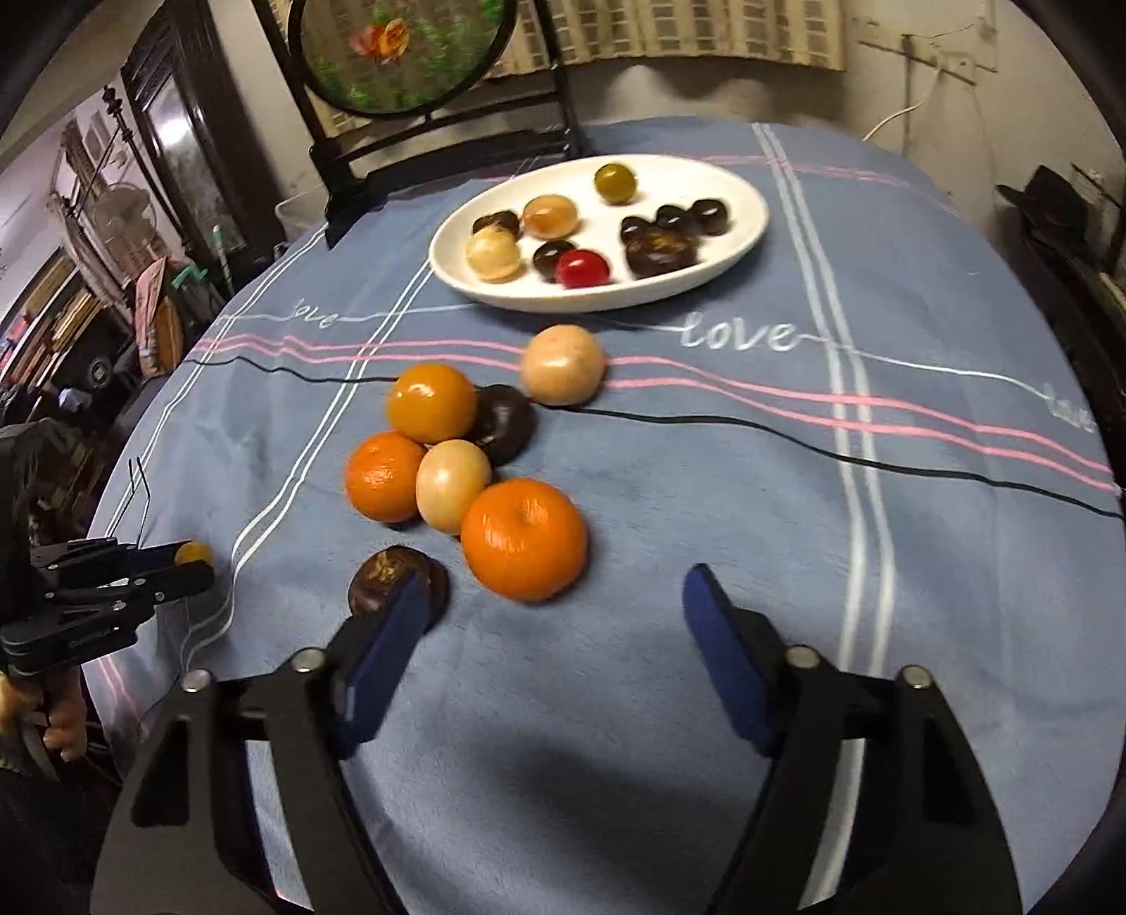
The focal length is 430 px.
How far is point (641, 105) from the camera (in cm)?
78.6
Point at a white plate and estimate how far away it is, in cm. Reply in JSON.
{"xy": [666, 179], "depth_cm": 32.7}
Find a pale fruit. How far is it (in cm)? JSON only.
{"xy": [455, 471], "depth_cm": 16.9}
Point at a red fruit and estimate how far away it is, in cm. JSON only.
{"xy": [580, 268], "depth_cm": 23.7}
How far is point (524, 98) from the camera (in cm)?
35.8
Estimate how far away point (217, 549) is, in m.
0.217
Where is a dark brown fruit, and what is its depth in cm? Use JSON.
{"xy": [502, 430], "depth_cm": 19.9}
